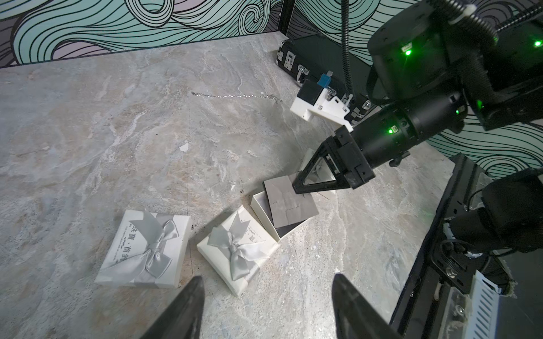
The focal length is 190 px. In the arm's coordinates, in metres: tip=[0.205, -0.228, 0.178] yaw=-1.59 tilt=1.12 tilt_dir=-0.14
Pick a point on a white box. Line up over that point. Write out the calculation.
White box: pixel (129, 245)
Going straight down, the gripper lands at: (235, 305)
Offset right in the picture ≈ -0.123 m
Offset up in the picture ≈ 0.048 m
Picture right, in the arm's axes = (cos(yaw), sin(yaw)) = (cos(-1.59), sin(-1.59)) = (-0.019, -1.000)
Picture up, in the arm's axes = (-sin(yaw), cos(yaw)) = (1.000, -0.019)
Move = offset right × picture right + offset up × picture up = -0.123 × (-0.019, -1.000) + 0.048 × (1.000, -0.019) = (0.050, 0.122) m
New position = tip + move = (0.205, -0.228) + (0.050, 0.122) = (0.255, -0.106) m
Length of the move = √(0.050² + 0.122²) = 0.132 m
Lined up before moving (within 0.02 m)? 0.132 ≥ 0.02, so no
